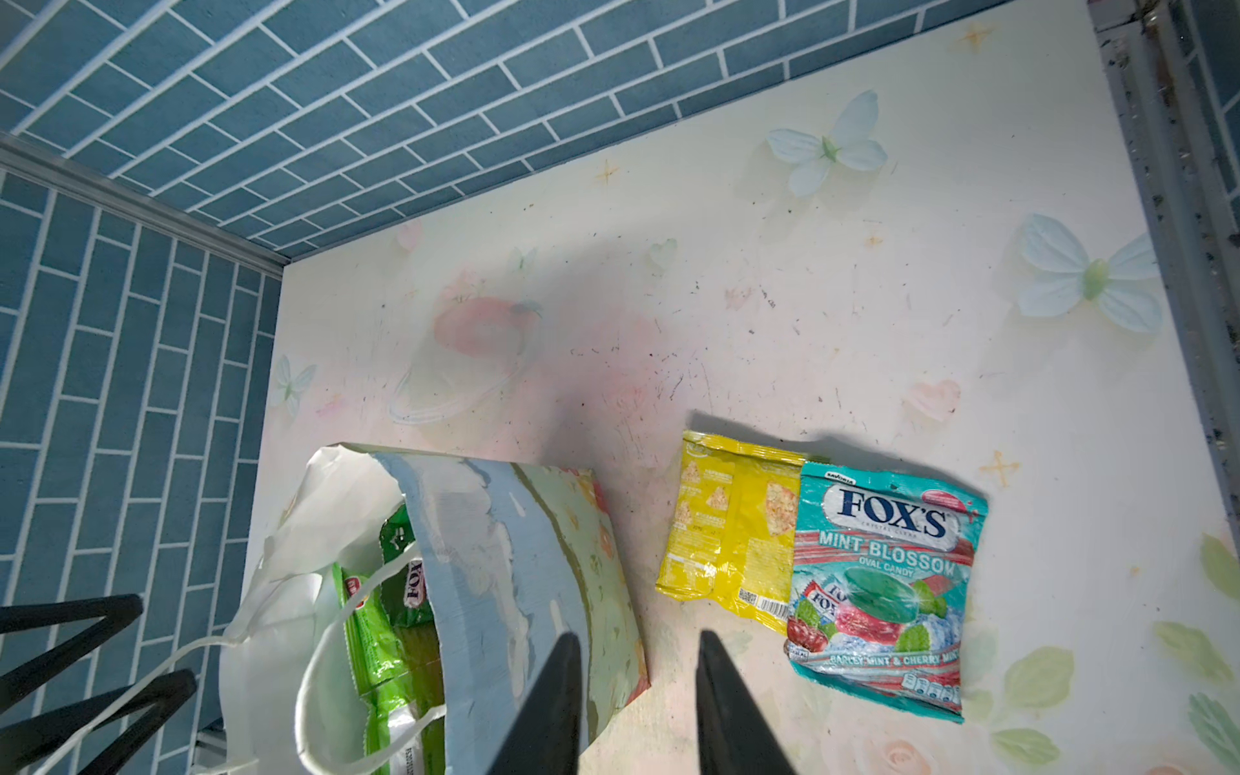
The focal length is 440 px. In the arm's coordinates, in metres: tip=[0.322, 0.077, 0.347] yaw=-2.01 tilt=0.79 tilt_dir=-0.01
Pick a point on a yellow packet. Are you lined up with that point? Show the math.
Yellow packet: at (733, 523)
Spot straight below the gripper: (765, 551)
Offset right in the image ≈ -0.024 m
Offset up in the image ≈ 0.021 m
Image right, in the arm's axes = (cos(yaw), sin(yaw)) = (cos(-2.01), sin(-2.01)) = (-0.425, -0.905)
Image up, in the arm's axes = (-sin(yaw), cos(yaw)) = (0.905, -0.425)
Move = offset right * image right + offset up * image up = -0.024 * (-0.425, -0.905) + 0.021 * (0.905, -0.425) = (0.029, 0.013) m
Target = tip + move = (0.322, 0.077) + (0.029, 0.013) = (0.351, 0.090) m
Distance to move = sqrt(0.029^2 + 0.013^2) = 0.032 m
Lined up (within 0.02 m)? 0.032 >= 0.02, so no
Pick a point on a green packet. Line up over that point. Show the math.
Green packet: at (402, 590)
Spot straight below the gripper: (765, 551)
Offset right in the image ≈ -0.242 m
Offset up in the image ≈ -0.026 m
Image right, in the arm's axes = (cos(yaw), sin(yaw)) = (cos(-2.01), sin(-2.01)) = (-0.425, -0.905)
Image up, in the arm's axes = (-sin(yaw), cos(yaw)) = (0.905, -0.425)
Move = offset right * image right + offset up * image up = -0.242 * (-0.425, -0.905) + (-0.026) * (0.905, -0.425) = (0.079, 0.230) m
Target = tip + move = (0.322, 0.077) + (0.079, 0.230) = (0.401, 0.307) m
Distance to move = sqrt(0.079^2 + 0.230^2) = 0.243 m
Already lined up (within 0.02 m)? 0.243 >= 0.02, so no
